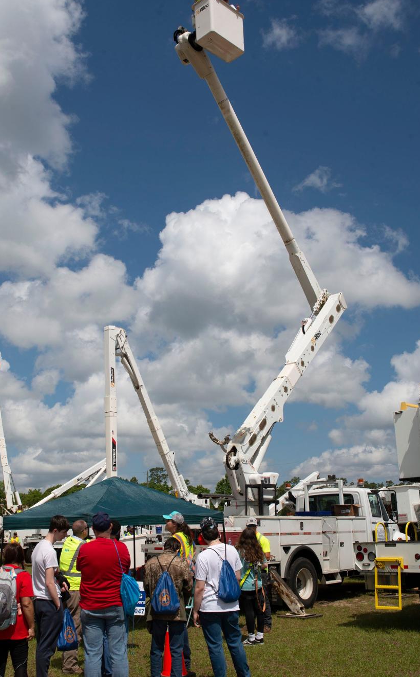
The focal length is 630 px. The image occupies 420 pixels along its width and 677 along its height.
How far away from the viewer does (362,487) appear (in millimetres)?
14870

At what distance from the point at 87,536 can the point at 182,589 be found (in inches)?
103

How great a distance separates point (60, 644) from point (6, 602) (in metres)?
1.92

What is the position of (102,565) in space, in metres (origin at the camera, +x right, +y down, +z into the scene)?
(-1.06, 2.24, 6.21)

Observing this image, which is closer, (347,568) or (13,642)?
(13,642)

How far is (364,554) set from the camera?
11.6 metres

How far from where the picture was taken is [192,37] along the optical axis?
50.6 ft

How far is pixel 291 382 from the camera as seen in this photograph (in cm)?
1642

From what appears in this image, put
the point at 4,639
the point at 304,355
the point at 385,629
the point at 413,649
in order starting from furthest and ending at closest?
the point at 304,355 → the point at 385,629 → the point at 413,649 → the point at 4,639

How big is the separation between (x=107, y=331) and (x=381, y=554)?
14700 mm

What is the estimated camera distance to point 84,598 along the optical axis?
6.16 metres

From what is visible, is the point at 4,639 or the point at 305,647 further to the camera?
the point at 305,647

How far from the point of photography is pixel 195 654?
29.3ft

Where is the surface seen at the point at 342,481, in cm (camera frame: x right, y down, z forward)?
(308, 333, 1469)

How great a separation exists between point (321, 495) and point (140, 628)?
5.60 meters

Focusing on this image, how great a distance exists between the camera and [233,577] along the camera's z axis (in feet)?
21.6

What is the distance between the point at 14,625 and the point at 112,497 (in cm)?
663

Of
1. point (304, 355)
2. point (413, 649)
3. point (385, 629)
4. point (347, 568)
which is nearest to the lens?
point (413, 649)

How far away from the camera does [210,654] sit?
6585 mm

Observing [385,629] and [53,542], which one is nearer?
[53,542]

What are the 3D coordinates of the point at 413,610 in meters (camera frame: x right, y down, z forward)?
(3.96, 5.28, 12.25)

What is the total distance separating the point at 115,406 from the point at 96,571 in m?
15.5

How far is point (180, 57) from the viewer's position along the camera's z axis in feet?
51.9
